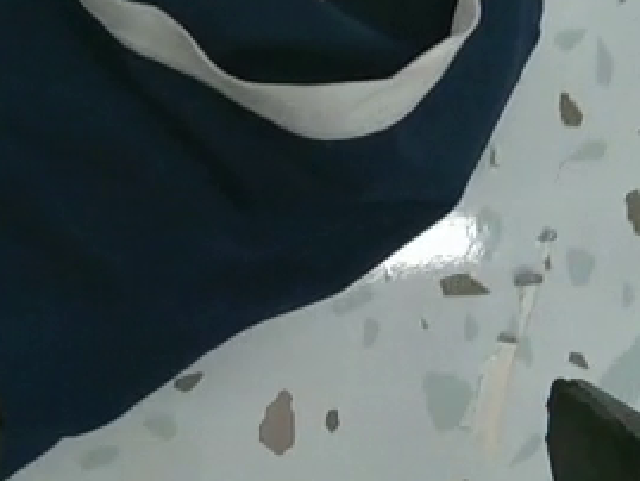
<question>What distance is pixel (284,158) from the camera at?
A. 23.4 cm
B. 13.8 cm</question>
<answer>A.</answer>
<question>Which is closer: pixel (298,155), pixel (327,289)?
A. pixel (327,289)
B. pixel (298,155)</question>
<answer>B.</answer>
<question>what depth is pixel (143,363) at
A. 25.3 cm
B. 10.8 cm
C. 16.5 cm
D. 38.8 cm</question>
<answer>A.</answer>
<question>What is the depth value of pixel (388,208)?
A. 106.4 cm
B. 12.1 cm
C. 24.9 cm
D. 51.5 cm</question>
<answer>C.</answer>
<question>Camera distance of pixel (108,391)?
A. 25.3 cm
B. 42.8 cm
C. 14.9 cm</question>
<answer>A.</answer>
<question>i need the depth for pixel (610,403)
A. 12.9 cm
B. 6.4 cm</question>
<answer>A.</answer>
